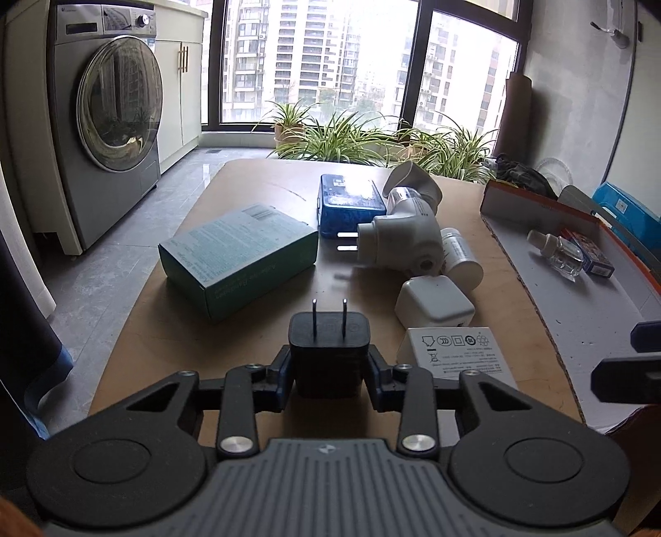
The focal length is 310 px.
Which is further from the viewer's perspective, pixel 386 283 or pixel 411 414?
pixel 386 283

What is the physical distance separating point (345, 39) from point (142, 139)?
1.296 meters

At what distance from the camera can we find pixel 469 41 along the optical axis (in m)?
1.337

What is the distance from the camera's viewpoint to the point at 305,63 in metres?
1.492

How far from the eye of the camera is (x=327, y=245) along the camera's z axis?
10.61 inches

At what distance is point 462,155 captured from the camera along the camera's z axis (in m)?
1.198

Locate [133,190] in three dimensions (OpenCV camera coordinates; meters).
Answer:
(-0.753, -0.354, 0.979)

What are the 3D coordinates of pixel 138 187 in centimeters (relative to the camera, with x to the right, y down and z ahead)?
(-75.0, -37.5, 100.7)

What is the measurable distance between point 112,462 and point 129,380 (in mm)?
122

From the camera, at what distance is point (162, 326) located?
17.9cm

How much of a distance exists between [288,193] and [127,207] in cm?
95.5

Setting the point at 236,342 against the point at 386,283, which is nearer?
the point at 236,342

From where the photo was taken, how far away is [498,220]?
0.361 meters

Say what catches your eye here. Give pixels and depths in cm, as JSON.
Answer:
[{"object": "wooden table", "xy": [264, 181], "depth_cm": 37.2}, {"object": "black wall charger", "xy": [329, 351], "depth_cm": 12.4}, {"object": "blue box", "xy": [349, 202], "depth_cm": 26.8}, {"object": "white bottle", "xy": [460, 258], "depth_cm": 22.3}, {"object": "teal box", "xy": [243, 256], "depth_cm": 19.3}, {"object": "washing machine", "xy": [111, 107], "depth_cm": 69.2}]

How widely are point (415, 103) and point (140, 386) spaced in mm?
1995

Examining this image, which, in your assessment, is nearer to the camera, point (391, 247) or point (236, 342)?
point (236, 342)

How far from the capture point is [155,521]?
0.034 metres

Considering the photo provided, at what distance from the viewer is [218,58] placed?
1416 mm
